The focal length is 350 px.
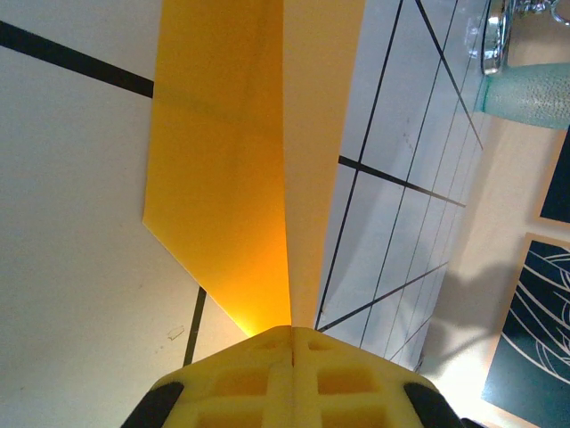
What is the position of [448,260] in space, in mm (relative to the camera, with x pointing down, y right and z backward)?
(78, 287, -609)

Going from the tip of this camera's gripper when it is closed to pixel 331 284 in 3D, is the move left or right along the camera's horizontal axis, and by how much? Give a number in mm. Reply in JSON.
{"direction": "right", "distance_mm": 27}

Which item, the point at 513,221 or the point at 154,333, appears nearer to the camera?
the point at 154,333

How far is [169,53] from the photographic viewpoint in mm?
86

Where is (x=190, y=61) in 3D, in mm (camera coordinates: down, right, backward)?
(-40, -24, -90)

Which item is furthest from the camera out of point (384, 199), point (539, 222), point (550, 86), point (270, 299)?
point (539, 222)

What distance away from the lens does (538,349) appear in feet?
1.985

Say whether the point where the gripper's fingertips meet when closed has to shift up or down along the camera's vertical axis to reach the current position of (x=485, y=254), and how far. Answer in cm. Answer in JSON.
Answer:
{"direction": "down", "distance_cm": 3.7}

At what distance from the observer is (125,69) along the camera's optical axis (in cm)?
7.8

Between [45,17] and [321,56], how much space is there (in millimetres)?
95

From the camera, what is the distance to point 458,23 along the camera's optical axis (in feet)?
0.909

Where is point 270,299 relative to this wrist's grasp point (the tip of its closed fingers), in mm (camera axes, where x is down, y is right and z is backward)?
(-2, -6, -43)

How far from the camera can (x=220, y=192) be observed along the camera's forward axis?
10.8 centimetres

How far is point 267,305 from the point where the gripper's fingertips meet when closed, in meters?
0.044

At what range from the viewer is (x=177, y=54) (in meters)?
0.087

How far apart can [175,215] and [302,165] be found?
0.207ft

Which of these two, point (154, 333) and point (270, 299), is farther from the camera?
point (270, 299)

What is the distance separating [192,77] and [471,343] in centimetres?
73.6

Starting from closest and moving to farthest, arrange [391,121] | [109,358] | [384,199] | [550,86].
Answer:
[109,358] → [391,121] → [384,199] → [550,86]

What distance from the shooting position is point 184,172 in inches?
3.81

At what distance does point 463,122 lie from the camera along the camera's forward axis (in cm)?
39.8

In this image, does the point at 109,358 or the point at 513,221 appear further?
the point at 513,221

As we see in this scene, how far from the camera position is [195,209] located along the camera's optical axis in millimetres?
103

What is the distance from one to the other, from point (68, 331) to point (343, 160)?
13.6cm

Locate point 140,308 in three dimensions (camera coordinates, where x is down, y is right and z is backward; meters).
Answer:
(0.026, -0.041, -0.100)

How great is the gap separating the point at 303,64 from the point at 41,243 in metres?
0.099

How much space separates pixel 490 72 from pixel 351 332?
1.141ft
